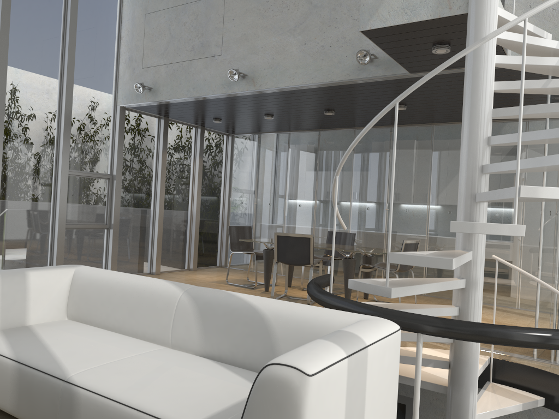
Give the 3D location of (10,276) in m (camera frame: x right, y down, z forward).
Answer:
(-1.74, 0.43, 3.13)

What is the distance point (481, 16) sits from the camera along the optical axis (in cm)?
337

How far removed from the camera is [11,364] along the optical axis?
2.49m

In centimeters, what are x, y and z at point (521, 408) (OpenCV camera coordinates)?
(189, 156, 379)

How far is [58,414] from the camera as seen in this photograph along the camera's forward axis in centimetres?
224

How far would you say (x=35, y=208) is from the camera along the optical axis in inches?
258

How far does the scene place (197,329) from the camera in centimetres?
271

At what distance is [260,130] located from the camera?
9044 millimetres

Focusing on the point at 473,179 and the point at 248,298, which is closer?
the point at 248,298

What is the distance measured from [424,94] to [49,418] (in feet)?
16.7

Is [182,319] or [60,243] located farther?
[60,243]

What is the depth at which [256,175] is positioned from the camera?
369 inches

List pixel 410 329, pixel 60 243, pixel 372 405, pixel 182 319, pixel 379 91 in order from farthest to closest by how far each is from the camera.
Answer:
pixel 60 243
pixel 379 91
pixel 182 319
pixel 410 329
pixel 372 405

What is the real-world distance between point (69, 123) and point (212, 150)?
3.16m

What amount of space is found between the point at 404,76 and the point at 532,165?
247cm

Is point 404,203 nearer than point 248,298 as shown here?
No

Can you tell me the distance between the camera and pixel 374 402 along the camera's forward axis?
6.63 ft

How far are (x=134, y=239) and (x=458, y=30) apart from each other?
595 cm

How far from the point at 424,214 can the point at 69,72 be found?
5650 mm

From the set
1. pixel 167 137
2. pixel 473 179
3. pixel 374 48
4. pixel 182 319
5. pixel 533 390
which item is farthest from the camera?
pixel 167 137

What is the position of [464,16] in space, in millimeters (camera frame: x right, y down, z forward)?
(1353, -1409, 3535)

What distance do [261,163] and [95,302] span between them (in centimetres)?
636

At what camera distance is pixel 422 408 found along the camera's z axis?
5.61 meters
